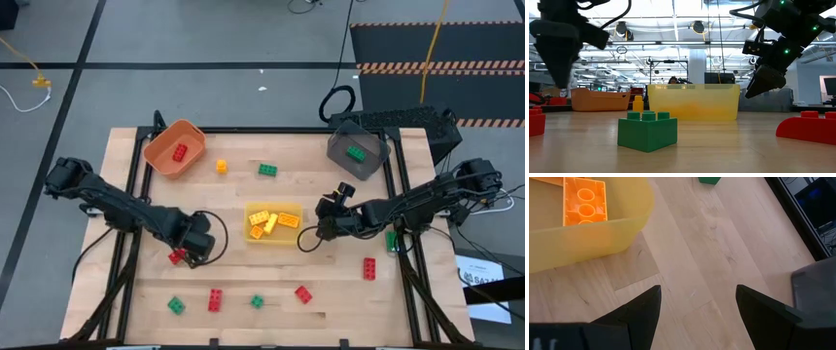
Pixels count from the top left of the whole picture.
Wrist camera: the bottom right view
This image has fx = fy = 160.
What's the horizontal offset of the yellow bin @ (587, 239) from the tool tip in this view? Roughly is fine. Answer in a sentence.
In the left-right direction, the yellow bin @ (587, 239) is displaced from the claw by 3 inches to the left.
